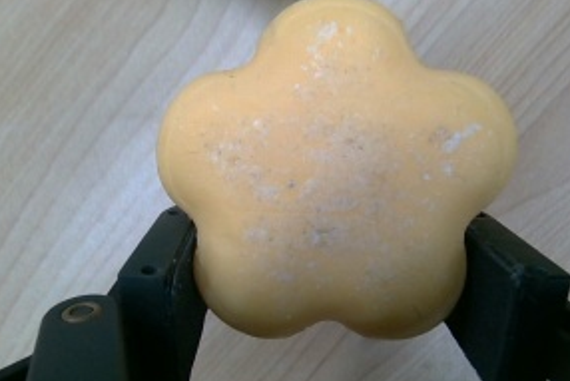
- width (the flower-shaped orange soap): 0.051m.
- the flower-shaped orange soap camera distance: 0.060m.
